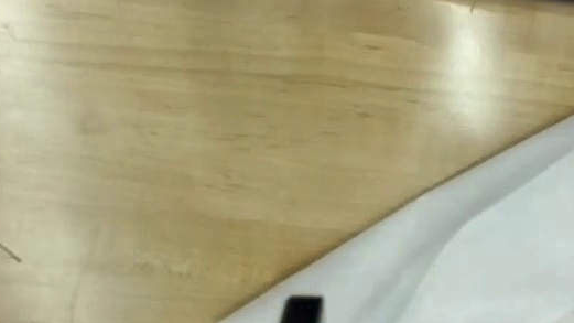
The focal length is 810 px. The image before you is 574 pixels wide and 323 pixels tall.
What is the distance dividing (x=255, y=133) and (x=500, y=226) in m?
0.107

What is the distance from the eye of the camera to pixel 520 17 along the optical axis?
0.317m

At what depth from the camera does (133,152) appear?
335mm

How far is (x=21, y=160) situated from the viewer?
0.338m

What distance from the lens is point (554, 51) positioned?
12.52 inches

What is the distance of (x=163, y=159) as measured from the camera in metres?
0.335

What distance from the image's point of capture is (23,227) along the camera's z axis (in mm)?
341

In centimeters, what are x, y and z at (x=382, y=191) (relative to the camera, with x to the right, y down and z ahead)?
(3.9, 1.2, 33.0)

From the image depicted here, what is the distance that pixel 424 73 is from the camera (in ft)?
1.060

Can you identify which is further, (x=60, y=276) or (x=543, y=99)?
(x=60, y=276)

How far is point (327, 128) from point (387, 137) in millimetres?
24

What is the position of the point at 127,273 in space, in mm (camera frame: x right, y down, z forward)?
(-65, 47, 341)

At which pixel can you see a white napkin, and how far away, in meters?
[541, 292], 0.327 meters

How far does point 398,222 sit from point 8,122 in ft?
0.517

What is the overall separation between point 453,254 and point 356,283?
42 mm

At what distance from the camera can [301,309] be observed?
0.148m
